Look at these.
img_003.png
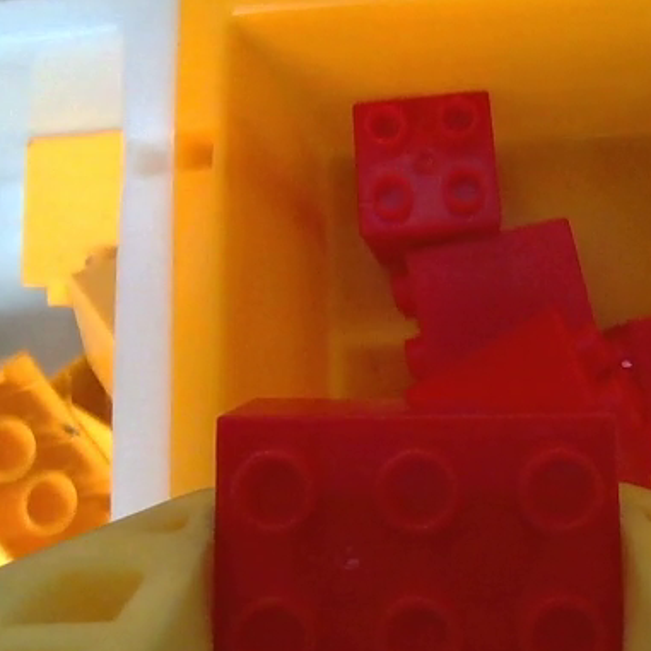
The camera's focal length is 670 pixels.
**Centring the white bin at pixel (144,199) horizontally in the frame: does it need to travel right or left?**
right

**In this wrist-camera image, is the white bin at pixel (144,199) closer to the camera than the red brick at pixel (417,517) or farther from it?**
farther

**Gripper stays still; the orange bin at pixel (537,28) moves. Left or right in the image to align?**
left

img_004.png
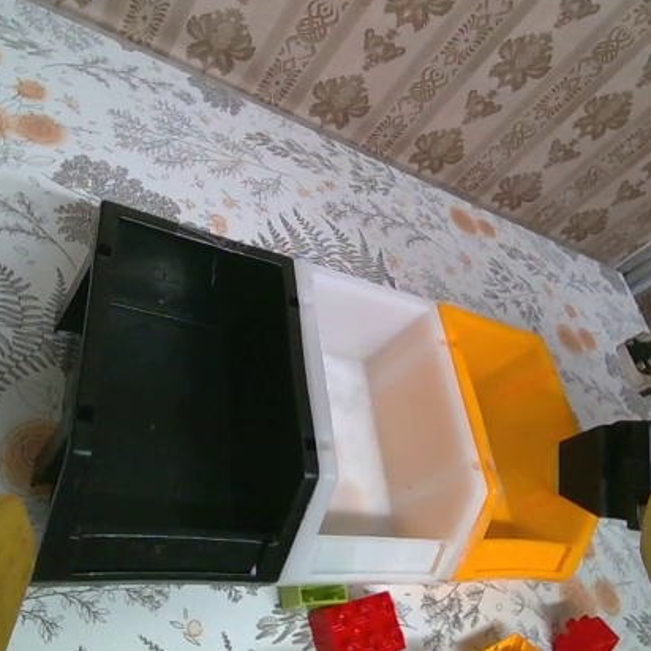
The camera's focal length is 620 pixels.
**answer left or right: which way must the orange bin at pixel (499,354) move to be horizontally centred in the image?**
left

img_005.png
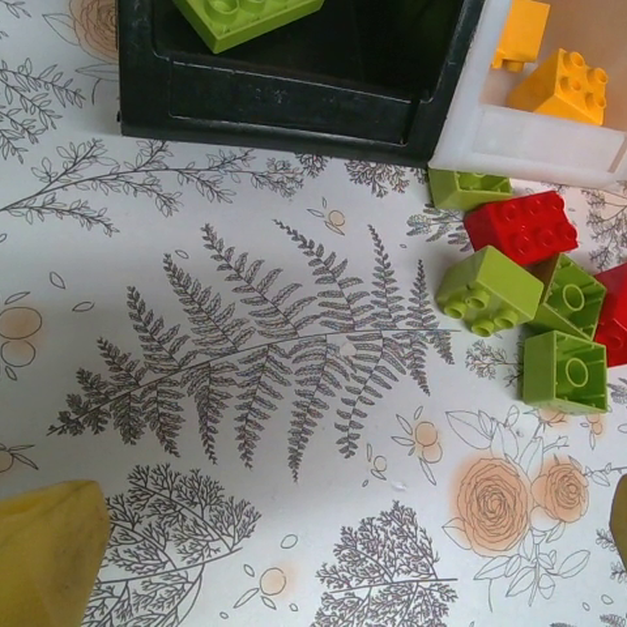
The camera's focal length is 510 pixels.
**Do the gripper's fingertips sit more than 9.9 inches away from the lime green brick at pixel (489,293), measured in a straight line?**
no

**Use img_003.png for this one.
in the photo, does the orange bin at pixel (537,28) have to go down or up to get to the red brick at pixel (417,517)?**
down

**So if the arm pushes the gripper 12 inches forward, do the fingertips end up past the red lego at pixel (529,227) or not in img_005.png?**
yes

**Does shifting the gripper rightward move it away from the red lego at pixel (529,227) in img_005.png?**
no

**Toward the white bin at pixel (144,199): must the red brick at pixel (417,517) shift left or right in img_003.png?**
left

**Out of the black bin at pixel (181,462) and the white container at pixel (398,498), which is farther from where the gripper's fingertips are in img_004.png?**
the white container

